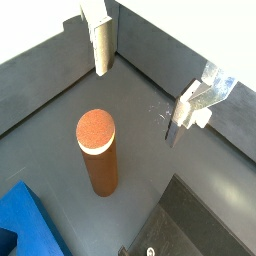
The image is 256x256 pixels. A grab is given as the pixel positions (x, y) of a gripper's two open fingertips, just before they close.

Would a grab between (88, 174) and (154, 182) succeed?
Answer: No

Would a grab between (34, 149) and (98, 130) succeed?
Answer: No

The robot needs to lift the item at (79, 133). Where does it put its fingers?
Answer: [[72, 157], [124, 141]]

